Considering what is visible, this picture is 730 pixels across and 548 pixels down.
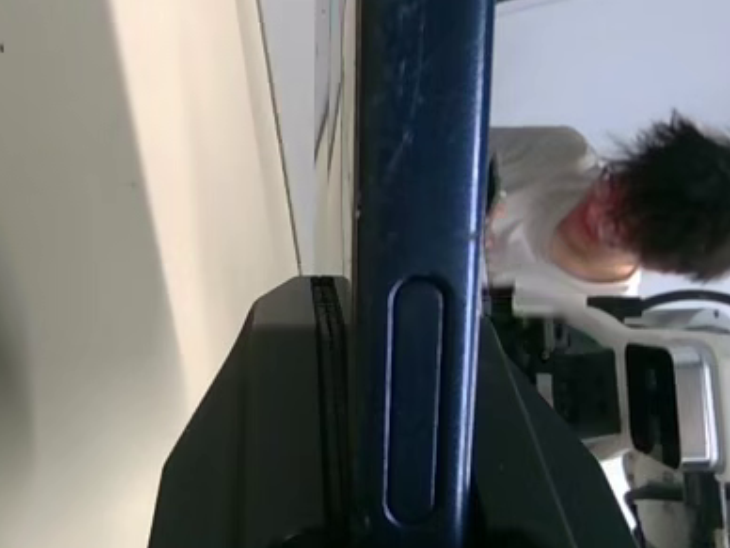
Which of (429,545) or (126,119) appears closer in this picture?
(429,545)

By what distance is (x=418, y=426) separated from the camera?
0.060m

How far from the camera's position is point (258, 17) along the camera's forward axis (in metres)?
0.306

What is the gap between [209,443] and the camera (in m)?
0.067

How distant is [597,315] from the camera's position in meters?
0.297

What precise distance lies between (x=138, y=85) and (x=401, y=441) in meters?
0.157

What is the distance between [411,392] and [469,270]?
0.011m

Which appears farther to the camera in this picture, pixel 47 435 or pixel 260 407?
pixel 47 435

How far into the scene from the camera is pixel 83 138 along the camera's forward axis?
0.530 feet

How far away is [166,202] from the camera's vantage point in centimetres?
19.6

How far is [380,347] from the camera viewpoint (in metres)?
0.059

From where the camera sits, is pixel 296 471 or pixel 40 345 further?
pixel 40 345

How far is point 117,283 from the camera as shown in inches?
6.57

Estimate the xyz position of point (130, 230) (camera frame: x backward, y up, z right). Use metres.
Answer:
(-0.176, 0.011, -0.057)

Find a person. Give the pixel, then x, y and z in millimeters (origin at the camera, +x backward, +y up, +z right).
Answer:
(668, 187), at (-996, 113, 388)

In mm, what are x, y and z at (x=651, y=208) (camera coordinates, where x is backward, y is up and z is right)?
(-999, 87, 368)

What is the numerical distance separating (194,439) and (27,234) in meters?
0.088
